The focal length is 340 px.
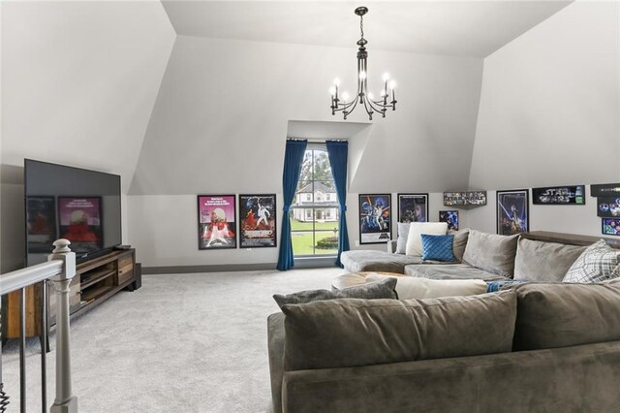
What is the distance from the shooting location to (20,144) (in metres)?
2.92

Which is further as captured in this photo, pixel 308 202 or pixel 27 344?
pixel 308 202

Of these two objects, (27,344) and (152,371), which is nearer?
(152,371)

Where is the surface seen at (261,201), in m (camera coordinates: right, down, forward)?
(-0.88, -0.10, 6.05)

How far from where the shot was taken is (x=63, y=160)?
362 cm

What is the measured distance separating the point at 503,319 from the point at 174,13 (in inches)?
154

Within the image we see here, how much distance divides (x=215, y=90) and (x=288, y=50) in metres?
1.13

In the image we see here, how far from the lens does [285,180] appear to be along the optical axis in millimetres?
6074

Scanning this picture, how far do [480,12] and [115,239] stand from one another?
17.1 feet

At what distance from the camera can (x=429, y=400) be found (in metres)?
1.10

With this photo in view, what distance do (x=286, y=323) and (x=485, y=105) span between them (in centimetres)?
515

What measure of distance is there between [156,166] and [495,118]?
5.25 metres

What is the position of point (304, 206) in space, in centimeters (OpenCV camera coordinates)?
(-10, 1, 643)

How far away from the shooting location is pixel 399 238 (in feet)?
17.1

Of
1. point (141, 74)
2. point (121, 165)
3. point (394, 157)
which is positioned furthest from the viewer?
point (394, 157)

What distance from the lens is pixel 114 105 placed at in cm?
385

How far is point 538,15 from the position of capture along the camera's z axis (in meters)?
3.45

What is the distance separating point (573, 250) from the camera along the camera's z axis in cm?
295

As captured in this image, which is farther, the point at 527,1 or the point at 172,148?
the point at 172,148

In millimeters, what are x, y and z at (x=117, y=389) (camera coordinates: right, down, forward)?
(-1305, 1239, 2279)

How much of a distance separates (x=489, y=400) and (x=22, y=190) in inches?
158

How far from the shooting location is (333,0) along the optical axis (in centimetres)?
318

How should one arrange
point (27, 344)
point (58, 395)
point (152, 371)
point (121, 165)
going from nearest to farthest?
point (58, 395) < point (152, 371) < point (27, 344) < point (121, 165)
